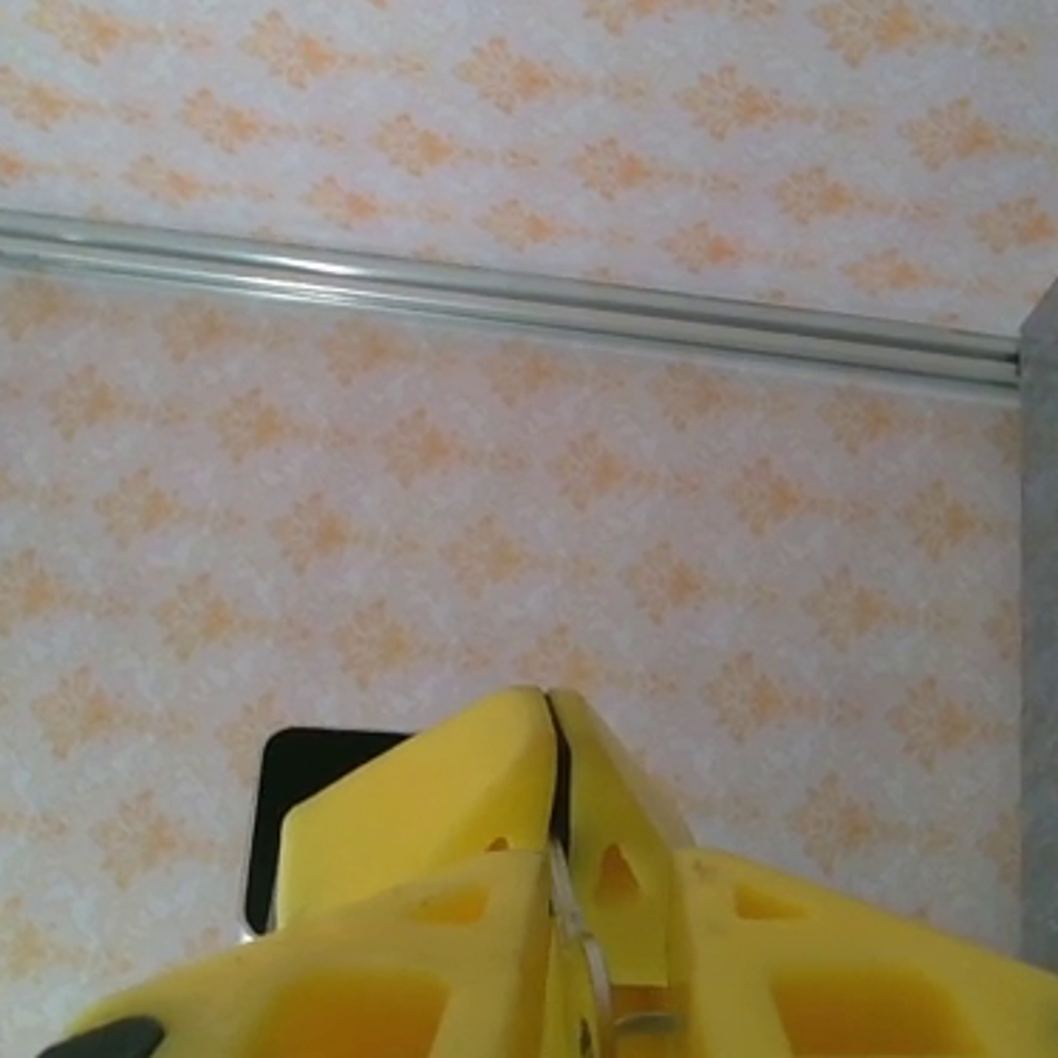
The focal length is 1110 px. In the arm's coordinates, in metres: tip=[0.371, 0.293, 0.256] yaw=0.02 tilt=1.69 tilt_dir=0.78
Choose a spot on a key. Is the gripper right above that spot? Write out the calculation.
Key: at (578, 934)
Going straight down, the gripper lands: right of the picture
Gap right in the picture ≈ -0.004 m
Gap up in the picture ≈ 0.012 m
Picture right, in the arm's axes = (cos(yaw), sin(yaw)) = (cos(0.02), sin(0.02)) = (1.000, 0.020)
Picture up, in the arm's axes = (-sin(yaw), cos(yaw)) = (-0.020, 1.000)
Move = gap right * picture right + gap up * picture up = -0.004 * (1.000, 0.020) + 0.012 * (-0.020, 1.000) = (-0.004, 0.012) m
Target = tip + move = (0.371, 0.293) + (-0.004, 0.012) = (0.367, 0.305) m
Length of the move = sqrt((-0.004)^2 + 0.012^2) = 0.013 m
Lined up (within 0.02 m)? 0.013 < 0.02, so yes
